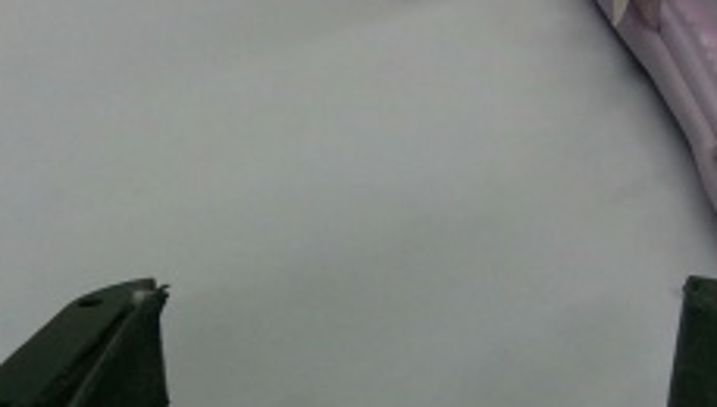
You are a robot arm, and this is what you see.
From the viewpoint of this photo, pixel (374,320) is 5.1 in away.
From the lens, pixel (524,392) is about 4.7 in away.
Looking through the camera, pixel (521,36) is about 7.3 in away.
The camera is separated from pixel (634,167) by 6.0 in.
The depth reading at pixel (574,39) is 7.2 in.
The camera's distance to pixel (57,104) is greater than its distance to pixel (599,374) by 2.0 in.
